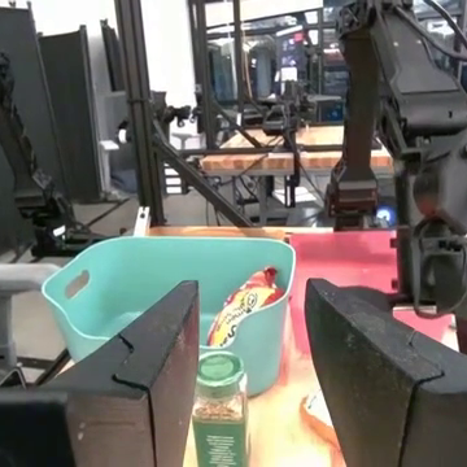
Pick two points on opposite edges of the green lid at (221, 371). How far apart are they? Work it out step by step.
Actual size ≈ 3.6 cm
Endpoints: (221, 352), (221, 397)
Size in the image = 397 - 352 = 45 px
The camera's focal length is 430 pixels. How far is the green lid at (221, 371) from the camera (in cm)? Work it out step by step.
Depth = focal length · actual size / size in the image = 430 · 3.6 / 45 = 34.4 cm
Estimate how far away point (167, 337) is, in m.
0.074
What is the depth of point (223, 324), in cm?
39.4
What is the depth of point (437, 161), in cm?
32.3
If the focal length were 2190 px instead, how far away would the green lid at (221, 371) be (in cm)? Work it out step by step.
Depth = focal length · actual size / size in the image = 2190 · 3.6 / 45 = 175.2 cm
